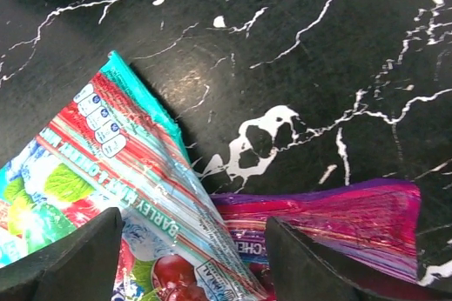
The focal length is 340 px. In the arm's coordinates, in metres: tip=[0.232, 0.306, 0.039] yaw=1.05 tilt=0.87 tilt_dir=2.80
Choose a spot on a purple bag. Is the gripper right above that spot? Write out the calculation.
Purple bag: at (329, 222)
Spot straight below the gripper: (189, 222)
Error right in the image ≈ 0.059 m
Error up in the image ≈ 0.000 m
Image right, in the arm's axes = (cos(yaw), sin(yaw)) = (cos(1.05), sin(1.05)) = (0.498, 0.867)
Image up, in the arm's axes = (-sin(yaw), cos(yaw)) = (-0.867, 0.498)
Move = error right × image right + error up × image up = 0.059 × (0.498, 0.867) + 0.000 × (-0.867, 0.498) = (0.029, 0.051) m
Goal = tip + move = (0.232, 0.306) + (0.029, 0.051) = (0.261, 0.357) m
Length of the move = √(0.029² + 0.051²) = 0.059 m
Lined up (within 0.02 m)? 0.059 ≥ 0.02, so no
